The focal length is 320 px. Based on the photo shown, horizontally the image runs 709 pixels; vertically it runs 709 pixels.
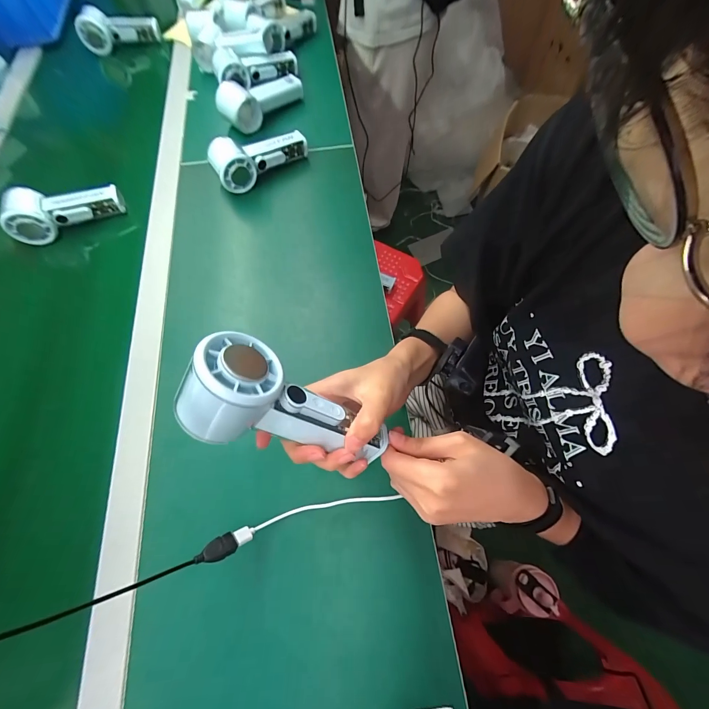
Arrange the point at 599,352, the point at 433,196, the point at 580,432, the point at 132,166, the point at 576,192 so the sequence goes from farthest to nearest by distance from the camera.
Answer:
the point at 433,196
the point at 132,166
the point at 580,432
the point at 599,352
the point at 576,192

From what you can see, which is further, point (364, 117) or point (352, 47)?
point (364, 117)

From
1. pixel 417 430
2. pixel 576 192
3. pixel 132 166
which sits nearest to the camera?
pixel 576 192

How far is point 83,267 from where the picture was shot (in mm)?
558

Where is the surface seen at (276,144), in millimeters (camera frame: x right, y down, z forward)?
(-125, -337, 512)

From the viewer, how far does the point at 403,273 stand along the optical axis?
0.804m

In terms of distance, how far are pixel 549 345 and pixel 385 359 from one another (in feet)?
0.487

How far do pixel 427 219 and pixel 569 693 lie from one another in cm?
151.6

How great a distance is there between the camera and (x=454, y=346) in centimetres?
31.6

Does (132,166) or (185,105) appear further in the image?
(132,166)

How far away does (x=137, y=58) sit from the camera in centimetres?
76.4

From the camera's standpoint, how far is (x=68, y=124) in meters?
0.864

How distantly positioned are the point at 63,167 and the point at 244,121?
72.2 centimetres

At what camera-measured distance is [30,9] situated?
0.707 meters

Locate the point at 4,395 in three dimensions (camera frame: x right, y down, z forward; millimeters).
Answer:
(-564, 67, 500)

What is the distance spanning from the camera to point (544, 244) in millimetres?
250

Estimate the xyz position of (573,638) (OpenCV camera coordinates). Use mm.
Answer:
(499, 647, 717)

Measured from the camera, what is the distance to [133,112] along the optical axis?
861mm

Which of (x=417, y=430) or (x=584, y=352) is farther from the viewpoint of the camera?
(x=417, y=430)

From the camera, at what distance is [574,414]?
0.275 meters

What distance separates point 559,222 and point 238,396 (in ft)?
0.840

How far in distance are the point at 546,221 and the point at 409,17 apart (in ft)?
2.732

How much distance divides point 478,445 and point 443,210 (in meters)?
1.486
